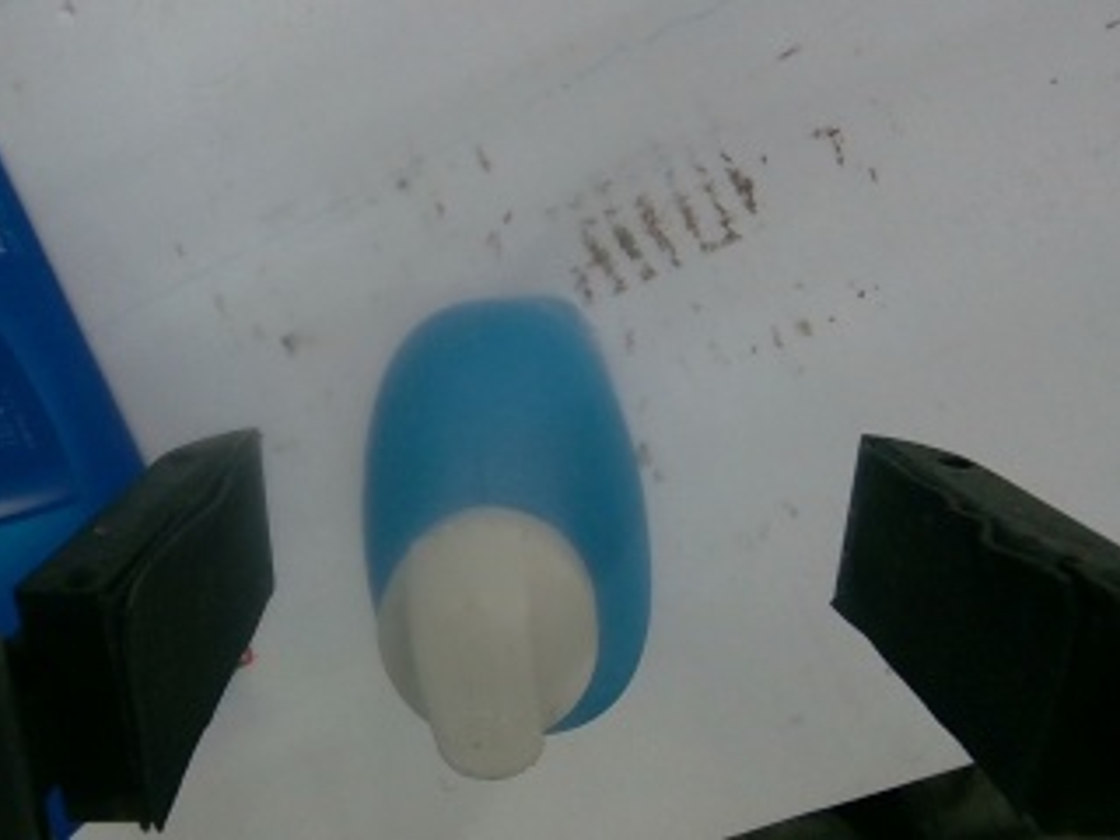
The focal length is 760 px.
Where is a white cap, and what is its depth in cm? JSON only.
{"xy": [488, 628], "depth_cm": 10.5}
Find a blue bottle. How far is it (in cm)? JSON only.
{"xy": [505, 509], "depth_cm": 12.2}
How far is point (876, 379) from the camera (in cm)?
27.8
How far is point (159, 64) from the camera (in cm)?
29.3
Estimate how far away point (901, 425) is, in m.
0.28
